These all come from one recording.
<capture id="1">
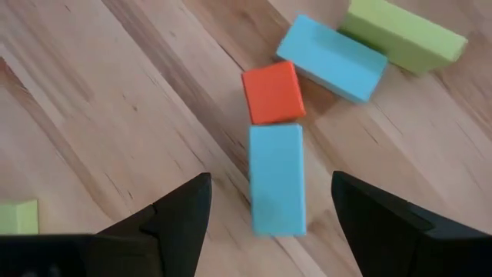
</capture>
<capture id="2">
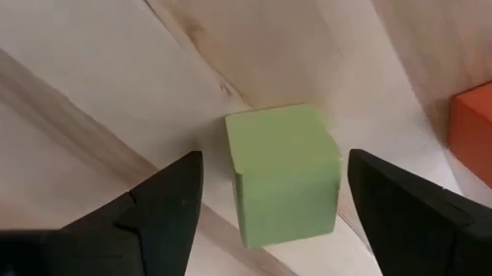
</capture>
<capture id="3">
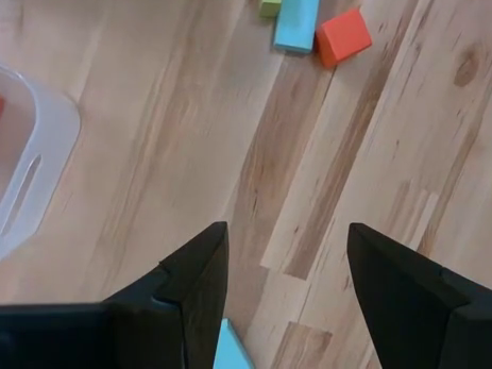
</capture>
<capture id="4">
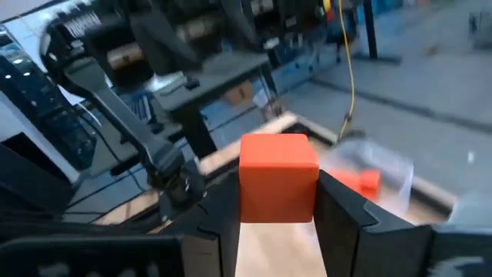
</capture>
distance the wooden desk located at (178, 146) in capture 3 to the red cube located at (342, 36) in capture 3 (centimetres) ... 15
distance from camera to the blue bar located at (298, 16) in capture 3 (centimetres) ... 26
